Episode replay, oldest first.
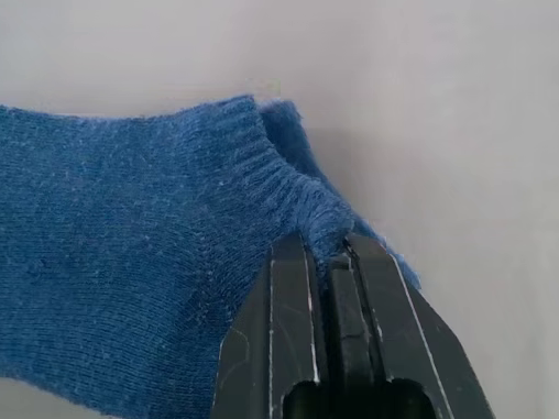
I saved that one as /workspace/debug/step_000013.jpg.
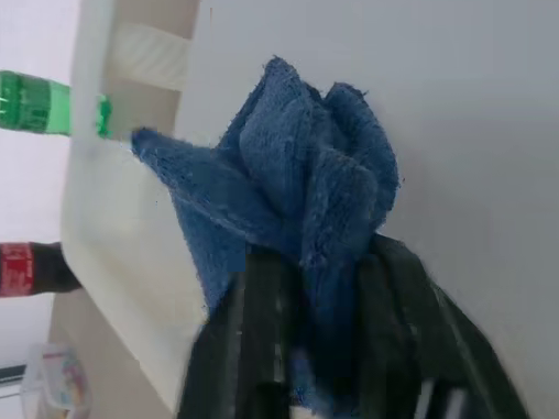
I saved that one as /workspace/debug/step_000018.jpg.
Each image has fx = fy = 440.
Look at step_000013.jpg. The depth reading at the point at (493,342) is 11 cm.
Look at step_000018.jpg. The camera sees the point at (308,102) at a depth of 10 cm.
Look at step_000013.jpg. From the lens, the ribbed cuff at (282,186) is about 10 cm away.
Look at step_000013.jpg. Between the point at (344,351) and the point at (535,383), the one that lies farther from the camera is the point at (535,383).
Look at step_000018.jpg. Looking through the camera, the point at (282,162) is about 9 cm away.
